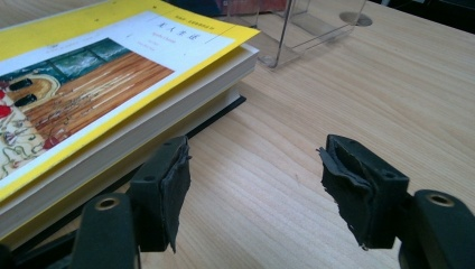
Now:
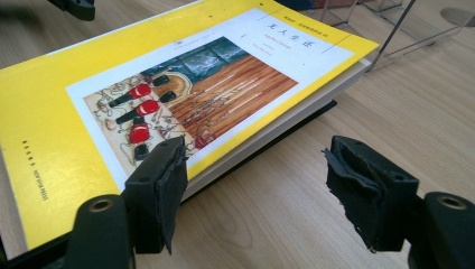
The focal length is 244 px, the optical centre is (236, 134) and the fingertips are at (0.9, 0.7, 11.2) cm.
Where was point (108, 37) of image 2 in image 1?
out of view
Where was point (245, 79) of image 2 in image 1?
[121, 74]
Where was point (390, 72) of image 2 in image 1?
[297, 66]
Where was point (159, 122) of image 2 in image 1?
[6, 128]
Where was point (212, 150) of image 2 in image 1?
[61, 149]
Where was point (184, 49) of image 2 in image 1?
[58, 52]
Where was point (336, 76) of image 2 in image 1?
[215, 62]
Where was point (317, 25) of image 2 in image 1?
[206, 20]
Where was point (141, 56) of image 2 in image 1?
[2, 61]
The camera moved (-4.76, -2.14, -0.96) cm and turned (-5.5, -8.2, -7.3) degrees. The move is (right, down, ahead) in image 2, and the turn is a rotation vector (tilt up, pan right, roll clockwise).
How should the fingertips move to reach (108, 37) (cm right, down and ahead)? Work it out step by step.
In image 1: out of view, so can't triangulate
Depth by eye ~ 18.5 cm
Right of the camera ~ -9.9 cm
Down from the camera ~ -7.4 cm
From the fingertips = (right, down, depth) - fingertips = (-9.9, -7.4, 18.5) - (0.9, 0.7, 11.2) = (-10.8, -8.1, 7.3) cm
Would closing now pinch that exact spot? no
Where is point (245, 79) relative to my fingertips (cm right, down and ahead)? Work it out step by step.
In image 1: (121, 74)
Lens distortion: small
Without the rotation = (121, 74) rotated by (5.5, 8.2, 7.3) degrees = (168, 41)
Parallax in x = 168 - 245 = -77 px
Pixels from centre = 168 - 236 = -68 px
Depth = (focal length * move right - pixels from centre * move ahead) / parallax = (244 * (-4.76) - (-68) * (-0.96)) / (-77) = (-1161.44 - 65.28) / (-77) = -1226.72 / (-77) = 15.9 cm
Right of the camera = (x - centre x) * depth / focal length = (245 - 236) * 15.9 / 244 = 0.6 cm
Down from the camera = (y - centre y) * depth / focal length = (79 - 134) * 15.9 / 244 = -3.6 cm
From the fingertips = (right, down, depth) - fingertips = (0.6, -3.6, 15.9) - (0.9, 0.7, 11.2) = (-0.3, -4.3, 4.7) cm
Would closing now pinch that exact spot? no
